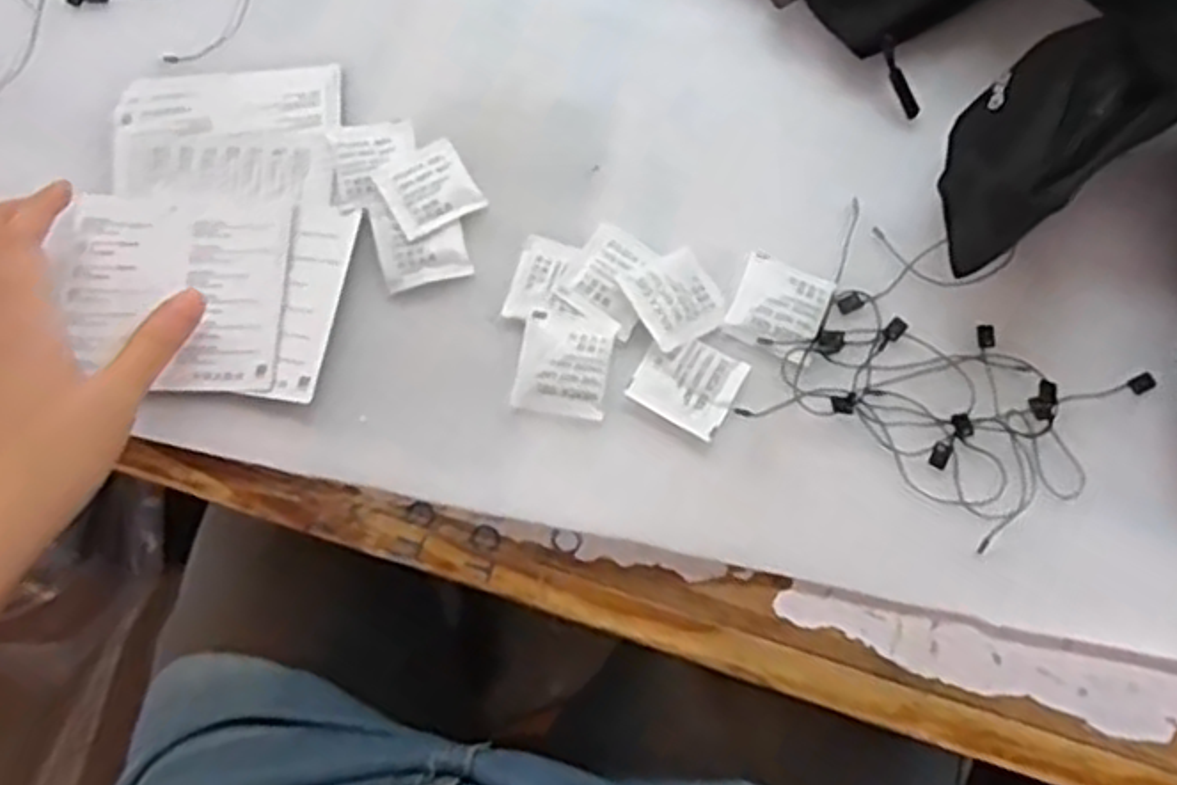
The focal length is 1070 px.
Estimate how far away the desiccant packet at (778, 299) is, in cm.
46.4
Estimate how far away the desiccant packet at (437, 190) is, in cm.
48.6
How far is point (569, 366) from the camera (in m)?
0.452
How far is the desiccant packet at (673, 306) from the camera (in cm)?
46.0
